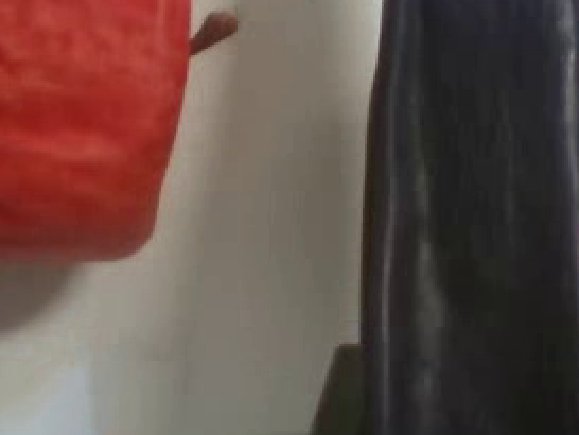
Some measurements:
how far away is point (357,24) from point (374,308)
[A] 9.1 inches
[B] 2.8 inches
[C] 6.1 inches
[D] 4.2 inches
Answer:
[D] 4.2 inches
what depth is the aubergine seen at (486,213) at
[A] 12.7 inches
[B] 2.9 inches
[C] 6.0 inches
[D] 26.8 inches
Answer:
[C] 6.0 inches
How far is point (357,24) from me, looking through this camera?
[A] 9.7 inches
[B] 4.8 inches
Answer:
[A] 9.7 inches
